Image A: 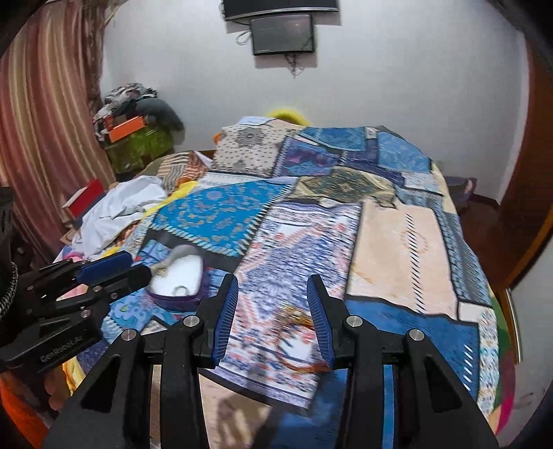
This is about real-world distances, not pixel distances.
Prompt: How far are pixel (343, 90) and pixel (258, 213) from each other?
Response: 50.0 in

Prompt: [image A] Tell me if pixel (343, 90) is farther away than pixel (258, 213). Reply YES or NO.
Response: YES

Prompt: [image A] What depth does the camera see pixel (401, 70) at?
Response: 35.2 in

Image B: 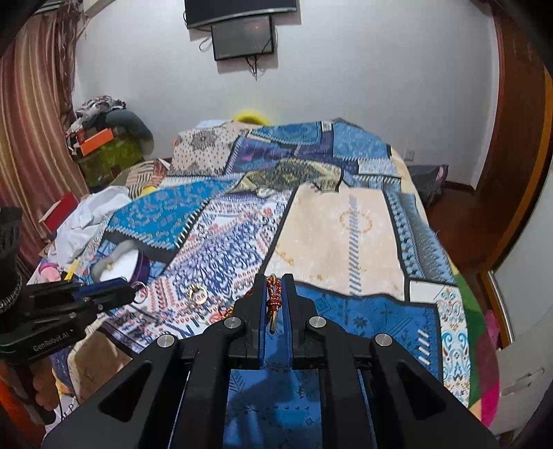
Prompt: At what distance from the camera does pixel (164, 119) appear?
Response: 55.8 in

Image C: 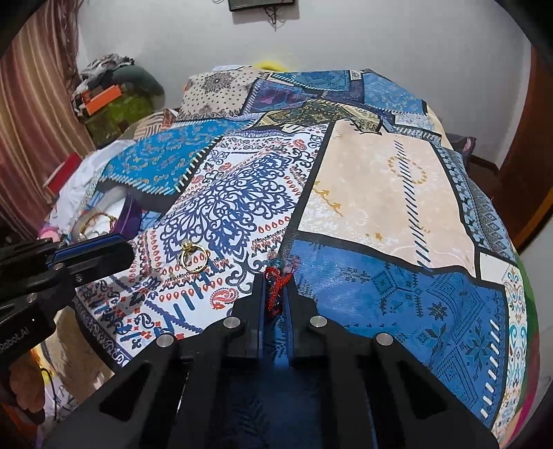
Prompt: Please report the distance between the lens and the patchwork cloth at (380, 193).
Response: 7.1 in

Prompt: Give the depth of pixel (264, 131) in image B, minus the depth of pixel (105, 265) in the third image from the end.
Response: 23.7 in

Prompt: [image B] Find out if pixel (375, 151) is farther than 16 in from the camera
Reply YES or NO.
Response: YES

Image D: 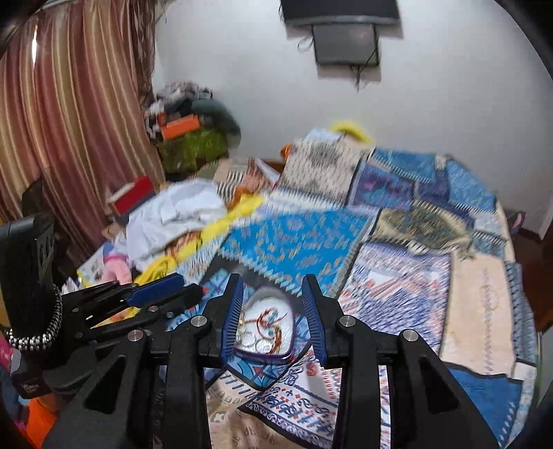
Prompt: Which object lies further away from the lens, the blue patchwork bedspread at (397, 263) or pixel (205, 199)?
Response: pixel (205, 199)

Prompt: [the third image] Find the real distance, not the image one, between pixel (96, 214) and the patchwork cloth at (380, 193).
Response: 13.2 in

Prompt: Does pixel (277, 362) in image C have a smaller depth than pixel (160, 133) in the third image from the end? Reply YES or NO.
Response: YES

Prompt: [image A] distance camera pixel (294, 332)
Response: 7.6 in

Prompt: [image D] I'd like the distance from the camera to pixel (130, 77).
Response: 46.9 in

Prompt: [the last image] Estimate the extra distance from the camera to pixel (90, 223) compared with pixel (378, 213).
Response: 30.1 in

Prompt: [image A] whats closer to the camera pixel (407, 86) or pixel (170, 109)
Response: pixel (407, 86)

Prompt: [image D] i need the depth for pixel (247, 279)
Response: 12.9 in

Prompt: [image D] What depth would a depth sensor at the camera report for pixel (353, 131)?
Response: 49.0 in

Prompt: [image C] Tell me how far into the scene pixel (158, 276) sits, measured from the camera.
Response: 5.3 in

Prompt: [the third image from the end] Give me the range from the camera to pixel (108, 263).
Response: 10.7 in

